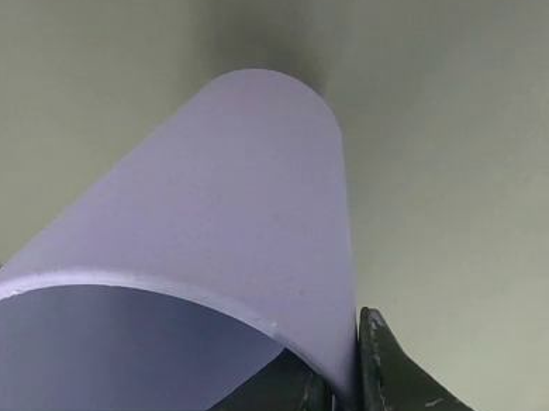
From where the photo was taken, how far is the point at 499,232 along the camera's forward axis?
0.808 ft

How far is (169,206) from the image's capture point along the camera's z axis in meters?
0.108

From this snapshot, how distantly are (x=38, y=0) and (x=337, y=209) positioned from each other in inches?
6.88

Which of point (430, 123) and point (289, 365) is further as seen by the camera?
point (430, 123)

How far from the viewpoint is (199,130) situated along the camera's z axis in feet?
0.474

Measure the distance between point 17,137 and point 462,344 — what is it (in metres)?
0.246

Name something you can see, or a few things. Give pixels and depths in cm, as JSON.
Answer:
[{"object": "purple cup", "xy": [223, 223], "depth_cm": 10.7}]

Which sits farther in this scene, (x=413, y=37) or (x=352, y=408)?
(x=413, y=37)

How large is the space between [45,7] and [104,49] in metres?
0.028

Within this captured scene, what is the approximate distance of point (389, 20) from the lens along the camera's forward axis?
0.217 m

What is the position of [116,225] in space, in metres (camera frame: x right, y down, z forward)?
(-0.028, 0.004, 0.100)

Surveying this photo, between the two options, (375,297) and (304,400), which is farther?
(375,297)

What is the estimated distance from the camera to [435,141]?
23.4 centimetres

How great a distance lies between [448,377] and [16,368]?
9.32 inches

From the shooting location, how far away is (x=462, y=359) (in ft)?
0.934

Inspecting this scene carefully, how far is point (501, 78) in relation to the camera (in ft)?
0.710

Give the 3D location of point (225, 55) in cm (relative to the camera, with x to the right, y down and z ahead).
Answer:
(-2.0, -6.2, 23.9)

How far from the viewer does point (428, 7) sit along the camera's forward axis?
212mm
